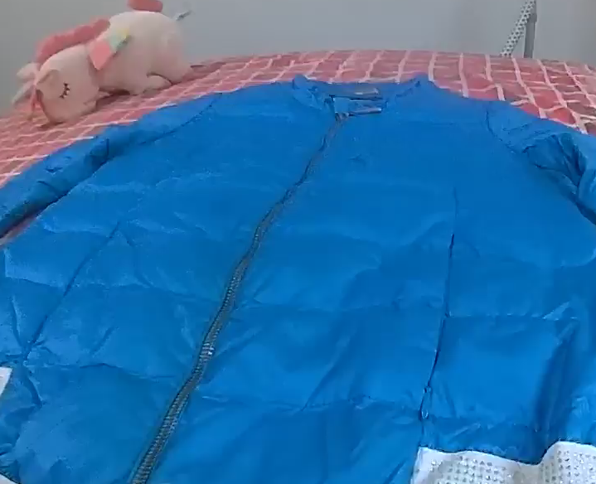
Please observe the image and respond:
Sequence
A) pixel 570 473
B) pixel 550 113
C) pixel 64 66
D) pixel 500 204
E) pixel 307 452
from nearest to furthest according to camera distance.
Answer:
pixel 570 473 → pixel 307 452 → pixel 500 204 → pixel 550 113 → pixel 64 66

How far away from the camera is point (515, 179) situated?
382mm

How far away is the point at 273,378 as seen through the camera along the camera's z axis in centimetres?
23.5

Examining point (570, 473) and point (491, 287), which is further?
point (491, 287)

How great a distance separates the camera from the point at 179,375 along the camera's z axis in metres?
0.251

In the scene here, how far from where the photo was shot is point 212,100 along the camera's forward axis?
615 mm

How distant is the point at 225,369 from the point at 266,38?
127.7 cm

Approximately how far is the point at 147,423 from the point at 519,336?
0.614 feet

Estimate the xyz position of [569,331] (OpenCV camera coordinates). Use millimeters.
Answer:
(136, 42, 229)

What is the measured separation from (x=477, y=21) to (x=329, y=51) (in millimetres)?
493

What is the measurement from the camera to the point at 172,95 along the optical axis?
2.563 ft

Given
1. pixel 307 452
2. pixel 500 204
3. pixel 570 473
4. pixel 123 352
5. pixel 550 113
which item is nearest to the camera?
pixel 570 473

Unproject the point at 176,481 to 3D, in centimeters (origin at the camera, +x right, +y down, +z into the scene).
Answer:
(-5.5, 9.9, 19.6)

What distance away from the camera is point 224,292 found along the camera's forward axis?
0.974 ft

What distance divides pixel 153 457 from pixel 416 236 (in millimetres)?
202

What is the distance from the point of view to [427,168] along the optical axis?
405 mm

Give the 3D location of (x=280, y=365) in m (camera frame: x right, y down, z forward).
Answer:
(-0.009, 0.059, 0.240)

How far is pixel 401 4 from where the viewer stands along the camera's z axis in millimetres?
1198

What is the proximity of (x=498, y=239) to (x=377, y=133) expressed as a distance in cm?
22.0

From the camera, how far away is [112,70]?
2.599 ft

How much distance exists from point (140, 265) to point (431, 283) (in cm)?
18.8

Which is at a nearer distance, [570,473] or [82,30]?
[570,473]

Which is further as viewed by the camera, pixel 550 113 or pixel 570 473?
pixel 550 113
